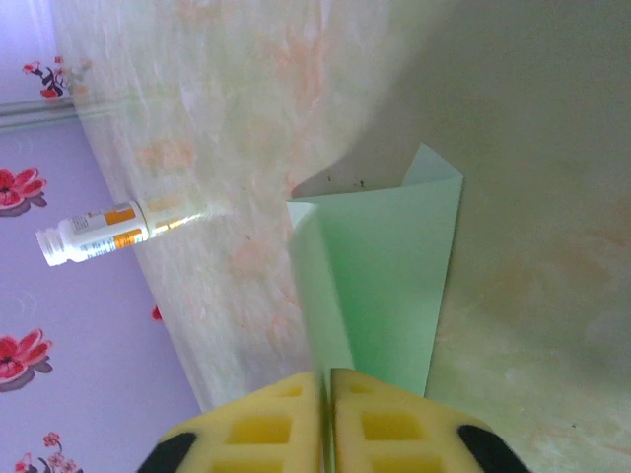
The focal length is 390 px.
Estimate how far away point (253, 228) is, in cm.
20.6
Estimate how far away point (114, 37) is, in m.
0.30
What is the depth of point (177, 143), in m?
0.26
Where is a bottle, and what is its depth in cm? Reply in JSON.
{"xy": [84, 236], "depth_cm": 42.1}
